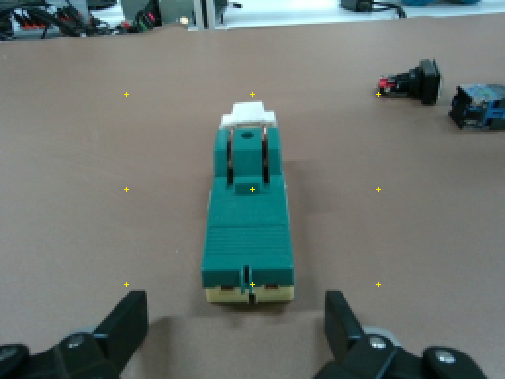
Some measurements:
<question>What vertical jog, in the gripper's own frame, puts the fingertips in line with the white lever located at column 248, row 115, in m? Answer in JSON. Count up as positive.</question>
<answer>{"up_m": 0.11}</answer>
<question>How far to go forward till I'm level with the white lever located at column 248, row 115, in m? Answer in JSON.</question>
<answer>{"answer_m": 0.06}</answer>
